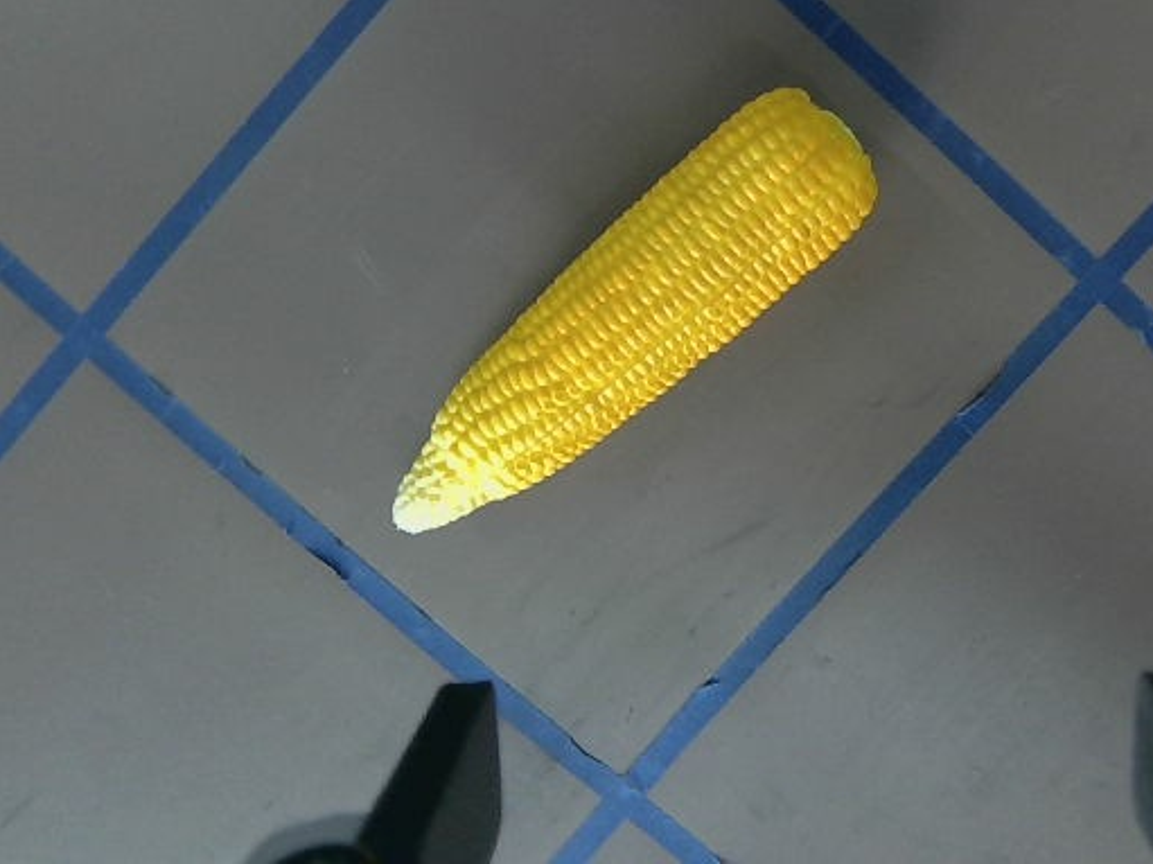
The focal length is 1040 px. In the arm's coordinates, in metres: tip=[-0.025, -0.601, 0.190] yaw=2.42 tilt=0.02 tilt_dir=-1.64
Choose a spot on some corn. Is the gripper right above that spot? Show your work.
Corn: at (772, 192)
Going straight down, the gripper lands at: (771, 447)
Error right in the picture ≈ -0.001 m
Error up in the picture ≈ 0.083 m
Picture right, in the arm's axes = (cos(yaw), sin(yaw)) = (cos(2.42), sin(2.42)) = (-0.751, 0.661)
Picture up, in the arm's axes = (-sin(yaw), cos(yaw)) = (-0.661, -0.751)
Move = error right · picture right + error up · picture up = -0.001 · (-0.751, 0.661) + 0.083 · (-0.661, -0.751) = (-0.054, -0.063) m
Target = tip + move = (-0.025, -0.601) + (-0.054, -0.063) = (-0.079, -0.664) m
Length of the move = √((-0.054)² + (-0.063)²) = 0.083 m
Lined up (within 0.02 m)? 0.083 ≥ 0.02, so no
